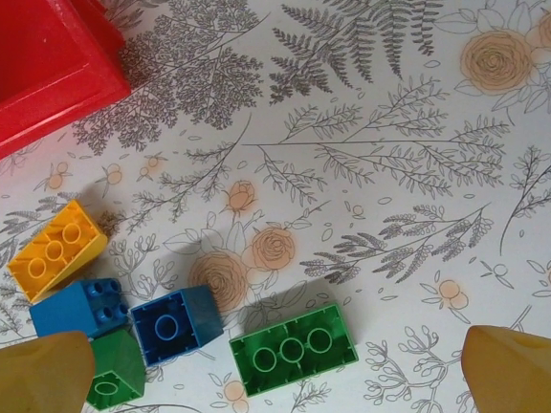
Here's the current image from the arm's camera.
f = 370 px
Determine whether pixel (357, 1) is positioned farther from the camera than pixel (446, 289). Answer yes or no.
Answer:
Yes
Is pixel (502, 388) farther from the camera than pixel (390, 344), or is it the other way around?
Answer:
Pixel (390, 344)
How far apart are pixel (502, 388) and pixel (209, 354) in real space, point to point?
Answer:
18.2 cm
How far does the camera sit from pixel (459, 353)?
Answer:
20.4 cm
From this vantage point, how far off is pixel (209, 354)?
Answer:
22.9 cm
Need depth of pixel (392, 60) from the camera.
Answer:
23.4 cm
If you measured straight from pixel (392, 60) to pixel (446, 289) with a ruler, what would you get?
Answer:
14.2 cm
